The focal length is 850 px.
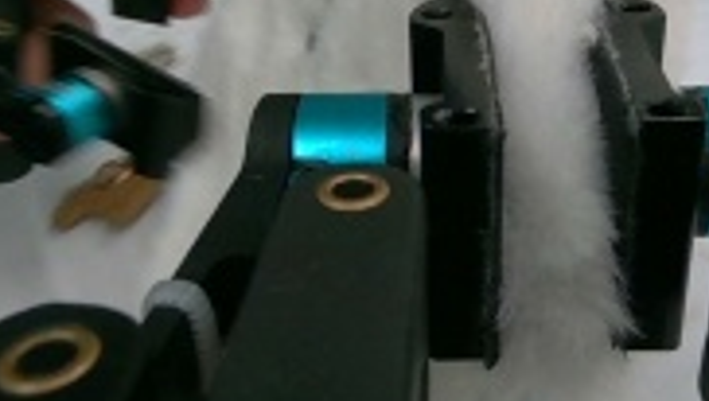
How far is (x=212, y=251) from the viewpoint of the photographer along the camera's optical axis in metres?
0.08

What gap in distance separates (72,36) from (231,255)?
0.14 meters

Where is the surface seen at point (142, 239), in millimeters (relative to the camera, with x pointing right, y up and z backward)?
(-76, -13, -325)

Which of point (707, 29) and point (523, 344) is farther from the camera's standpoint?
point (707, 29)

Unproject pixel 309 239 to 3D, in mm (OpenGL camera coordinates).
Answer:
(-3, -3, -70)

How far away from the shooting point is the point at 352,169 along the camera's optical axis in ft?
0.26

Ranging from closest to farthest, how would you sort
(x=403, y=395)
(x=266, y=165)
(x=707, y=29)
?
(x=403, y=395) → (x=266, y=165) → (x=707, y=29)

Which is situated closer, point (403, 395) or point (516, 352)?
point (403, 395)

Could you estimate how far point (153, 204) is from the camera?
338 millimetres

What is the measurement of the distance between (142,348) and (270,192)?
2.7 cm

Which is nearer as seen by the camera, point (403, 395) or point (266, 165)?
point (403, 395)

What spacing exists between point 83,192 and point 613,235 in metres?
0.29

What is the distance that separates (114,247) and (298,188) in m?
0.26

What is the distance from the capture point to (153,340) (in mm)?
64

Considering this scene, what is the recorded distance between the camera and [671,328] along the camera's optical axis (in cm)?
9.4

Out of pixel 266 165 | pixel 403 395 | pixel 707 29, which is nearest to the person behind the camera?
pixel 403 395

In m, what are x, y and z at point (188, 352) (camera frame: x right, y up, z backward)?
(-0.012, -0.011, -0.069)

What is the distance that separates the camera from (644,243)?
9.0 cm

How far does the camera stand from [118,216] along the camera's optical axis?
0.34 m

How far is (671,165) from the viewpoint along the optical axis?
85 mm

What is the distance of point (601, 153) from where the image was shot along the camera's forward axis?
93mm

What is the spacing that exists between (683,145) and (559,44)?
1.9 centimetres
